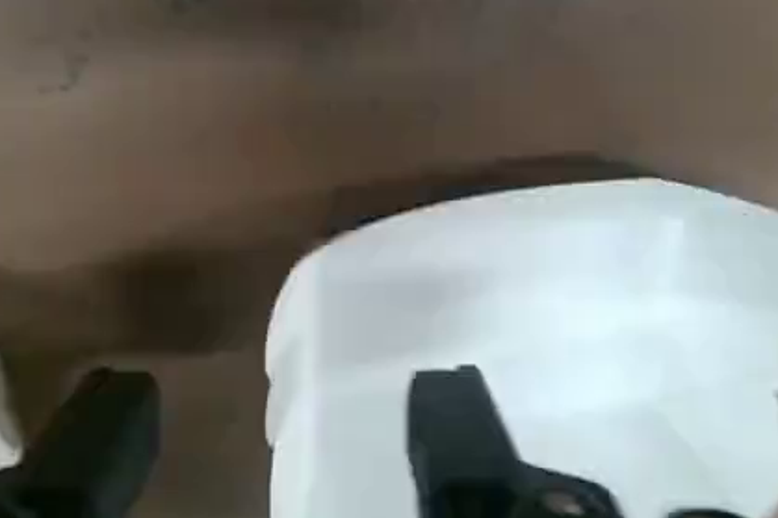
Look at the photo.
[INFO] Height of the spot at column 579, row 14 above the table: 0 centimetres
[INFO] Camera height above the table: 19 centimetres
